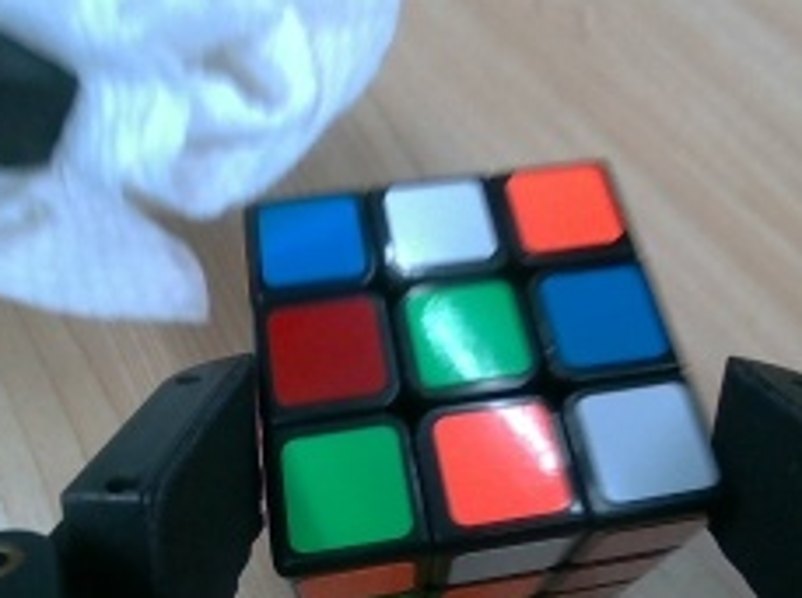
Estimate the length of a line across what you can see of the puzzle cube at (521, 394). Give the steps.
Actual size ≈ 4.7 cm
Endpoints: (262, 430), (682, 373)
Size in the image = √((682 - 262)² + (430 - 373)²) = 424 px
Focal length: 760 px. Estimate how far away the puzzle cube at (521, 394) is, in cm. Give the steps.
Depth = focal length × actual size / size in the image = 760 × 4.7 / 424 = 8.4 cm
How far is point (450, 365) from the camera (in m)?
0.085
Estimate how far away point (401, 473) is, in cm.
7.9
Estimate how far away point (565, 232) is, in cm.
9.3
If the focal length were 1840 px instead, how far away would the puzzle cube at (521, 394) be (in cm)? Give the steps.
Depth = focal length × actual size / size in the image = 1840 × 4.7 / 424 = 20.4 cm
